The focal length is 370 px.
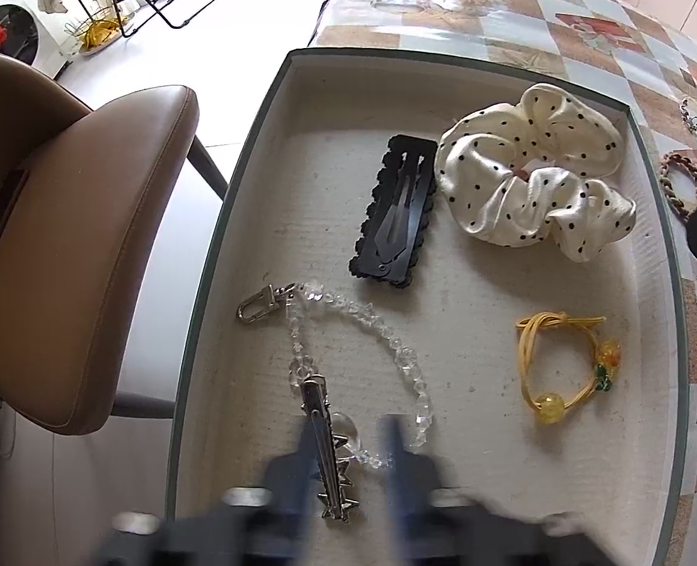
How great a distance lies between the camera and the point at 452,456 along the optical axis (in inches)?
5.37

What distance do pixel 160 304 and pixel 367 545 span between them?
831mm

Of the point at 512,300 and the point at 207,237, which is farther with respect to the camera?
the point at 207,237

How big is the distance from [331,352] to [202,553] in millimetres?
105

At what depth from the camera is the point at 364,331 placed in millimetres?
158

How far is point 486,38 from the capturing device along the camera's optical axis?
0.775ft

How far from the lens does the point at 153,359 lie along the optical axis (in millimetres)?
769

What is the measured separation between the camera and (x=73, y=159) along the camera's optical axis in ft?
1.336

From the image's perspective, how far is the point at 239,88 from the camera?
41.40 inches

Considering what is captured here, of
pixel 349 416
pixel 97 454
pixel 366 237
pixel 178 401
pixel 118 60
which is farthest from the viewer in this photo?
pixel 118 60

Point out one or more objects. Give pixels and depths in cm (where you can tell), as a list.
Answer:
- silver star hair clip [328, 450]
- grey-rimmed tray [205, 306]: 13.9 cm
- brown chair [6, 234]
- black snap clip [397, 209]: 17.1 cm
- dotted cream scrunchie [530, 185]: 14.8 cm
- yellow hair tie [566, 366]

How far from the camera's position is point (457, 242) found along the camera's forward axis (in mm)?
168

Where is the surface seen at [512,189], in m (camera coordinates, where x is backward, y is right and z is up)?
(-0.151, 0.072, 0.043)

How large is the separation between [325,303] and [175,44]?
1.673 meters

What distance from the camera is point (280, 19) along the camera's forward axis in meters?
1.197

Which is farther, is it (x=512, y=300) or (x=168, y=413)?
(x=168, y=413)

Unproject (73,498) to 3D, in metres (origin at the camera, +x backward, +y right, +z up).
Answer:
(-0.658, -0.747, -0.540)

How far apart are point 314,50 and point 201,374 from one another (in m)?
0.183
